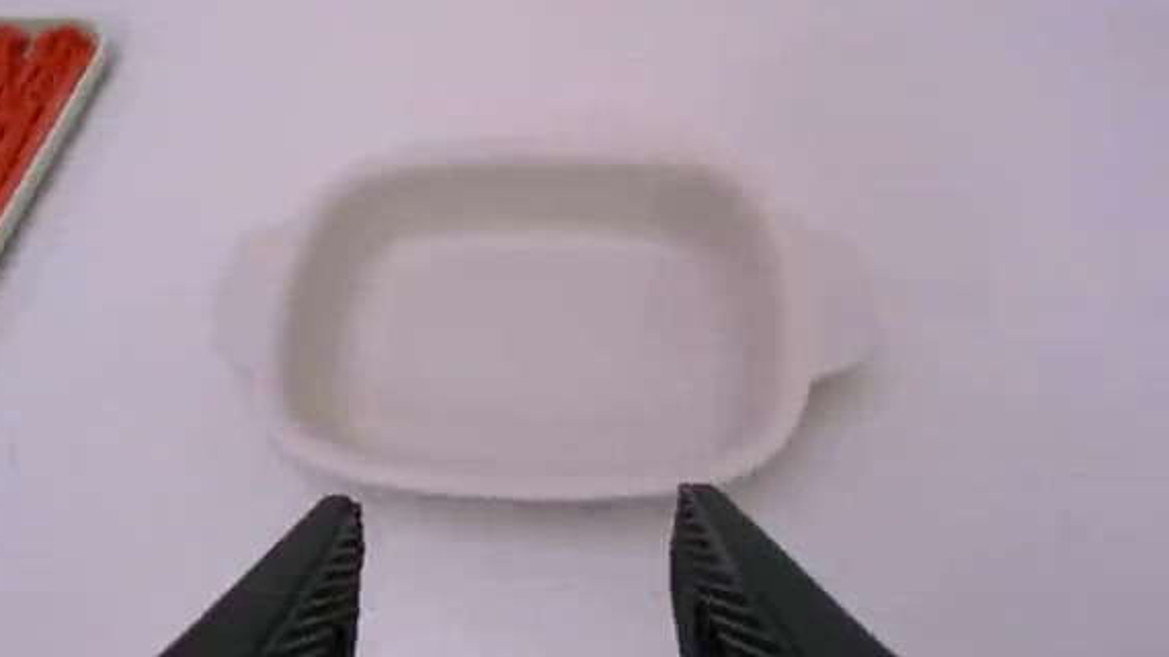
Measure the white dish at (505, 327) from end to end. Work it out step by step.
Physical span ≈ 21.6 cm
Opposite edges: (276, 322), (871, 335)
Span in the image = sqrt((871 - 276)^2 + (335 - 322)^2) = 595 px
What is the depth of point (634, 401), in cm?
30.8
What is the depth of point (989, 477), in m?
0.283
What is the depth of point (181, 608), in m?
0.280
